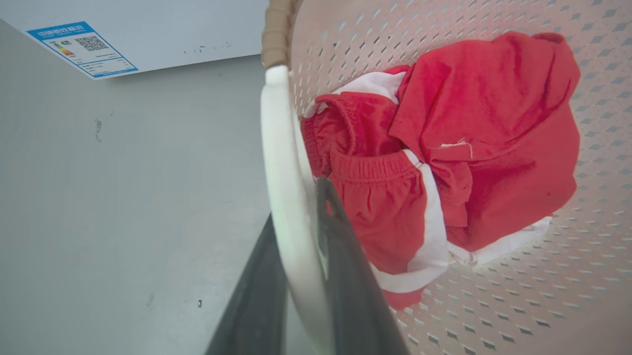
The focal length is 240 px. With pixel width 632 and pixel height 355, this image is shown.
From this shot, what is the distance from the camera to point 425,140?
20.5cm

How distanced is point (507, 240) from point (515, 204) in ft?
0.13

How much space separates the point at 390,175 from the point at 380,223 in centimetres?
3.6

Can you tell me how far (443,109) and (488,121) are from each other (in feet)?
0.14

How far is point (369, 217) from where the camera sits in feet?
0.57

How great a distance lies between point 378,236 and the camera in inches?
6.88

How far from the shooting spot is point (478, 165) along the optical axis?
212 mm

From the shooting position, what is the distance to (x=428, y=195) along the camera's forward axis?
0.18 meters

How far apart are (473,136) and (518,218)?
0.283 feet

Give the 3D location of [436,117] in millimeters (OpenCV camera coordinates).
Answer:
(104, -45, 209)

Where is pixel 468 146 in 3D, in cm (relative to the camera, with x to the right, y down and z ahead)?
(13.0, -2.0, 20.4)

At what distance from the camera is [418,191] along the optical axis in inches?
7.07

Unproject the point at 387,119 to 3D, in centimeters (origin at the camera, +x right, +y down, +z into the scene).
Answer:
(6.2, -4.4, 20.9)

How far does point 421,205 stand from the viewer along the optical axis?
0.18 metres

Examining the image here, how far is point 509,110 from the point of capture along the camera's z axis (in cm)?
20.5

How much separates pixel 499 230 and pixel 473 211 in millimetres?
30

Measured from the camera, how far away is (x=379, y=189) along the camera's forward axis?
0.18 metres

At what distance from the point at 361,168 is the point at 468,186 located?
10.1cm
